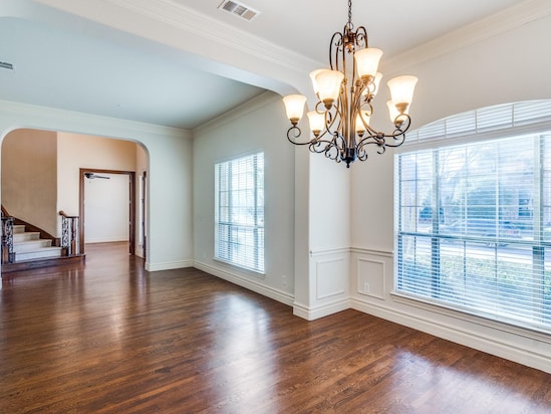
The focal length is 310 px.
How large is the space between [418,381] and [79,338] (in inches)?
132

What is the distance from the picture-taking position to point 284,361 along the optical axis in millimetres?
2859

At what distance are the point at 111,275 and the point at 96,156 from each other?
14.9 feet

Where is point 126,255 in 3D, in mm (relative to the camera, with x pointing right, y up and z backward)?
(-4209, -1377, -8940)

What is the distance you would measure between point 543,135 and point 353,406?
277cm

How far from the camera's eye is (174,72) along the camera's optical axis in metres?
4.00

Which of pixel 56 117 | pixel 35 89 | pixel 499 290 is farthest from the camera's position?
pixel 56 117

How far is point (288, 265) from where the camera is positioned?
453 cm

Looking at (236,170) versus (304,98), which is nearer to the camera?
(304,98)

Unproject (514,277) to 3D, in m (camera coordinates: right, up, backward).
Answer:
(2.23, -0.66, -2.88)

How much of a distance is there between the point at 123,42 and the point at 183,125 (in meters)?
4.10

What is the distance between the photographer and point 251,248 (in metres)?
5.35

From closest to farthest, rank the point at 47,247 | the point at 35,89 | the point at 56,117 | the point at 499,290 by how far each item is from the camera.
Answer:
the point at 499,290 → the point at 35,89 → the point at 56,117 → the point at 47,247

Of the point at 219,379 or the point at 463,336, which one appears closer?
the point at 219,379

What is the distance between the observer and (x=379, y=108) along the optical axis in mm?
3846

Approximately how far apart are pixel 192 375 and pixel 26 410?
1.11m

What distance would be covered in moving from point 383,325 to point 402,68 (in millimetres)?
3026

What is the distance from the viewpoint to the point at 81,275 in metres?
6.45

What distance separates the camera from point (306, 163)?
12.9 feet

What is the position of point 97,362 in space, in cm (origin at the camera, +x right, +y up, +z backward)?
(-161, -141, -287)

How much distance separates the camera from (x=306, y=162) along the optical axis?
3.93 meters

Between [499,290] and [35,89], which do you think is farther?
[35,89]

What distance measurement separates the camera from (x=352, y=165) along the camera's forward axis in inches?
166
